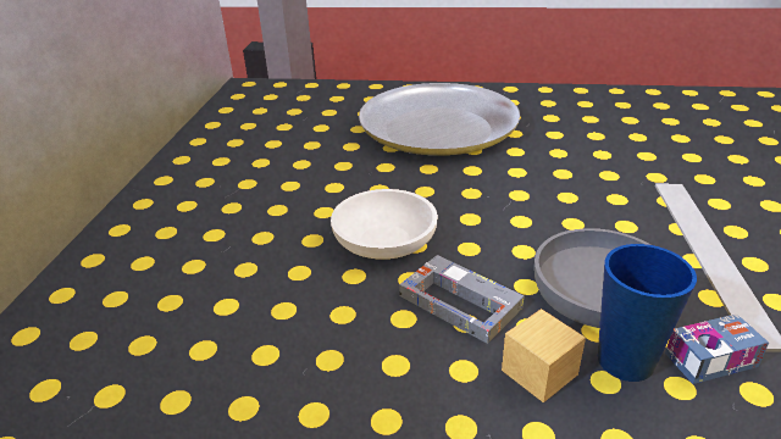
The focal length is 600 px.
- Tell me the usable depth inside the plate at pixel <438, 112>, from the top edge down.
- 2.7 centimetres
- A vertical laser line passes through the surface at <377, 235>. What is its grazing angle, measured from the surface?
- 90°
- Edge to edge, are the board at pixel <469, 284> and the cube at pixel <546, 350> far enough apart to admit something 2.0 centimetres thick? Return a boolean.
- true
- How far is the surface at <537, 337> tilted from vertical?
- 90°
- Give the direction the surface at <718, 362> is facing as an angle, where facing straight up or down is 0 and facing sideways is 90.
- 90°
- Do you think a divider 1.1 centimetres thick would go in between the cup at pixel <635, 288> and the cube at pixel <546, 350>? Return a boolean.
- true
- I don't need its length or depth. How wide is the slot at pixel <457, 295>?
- 3.0 centimetres
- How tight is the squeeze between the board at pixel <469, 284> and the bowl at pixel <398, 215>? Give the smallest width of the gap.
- 1.8 centimetres
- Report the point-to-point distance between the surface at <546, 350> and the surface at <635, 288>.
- 10.0 centimetres
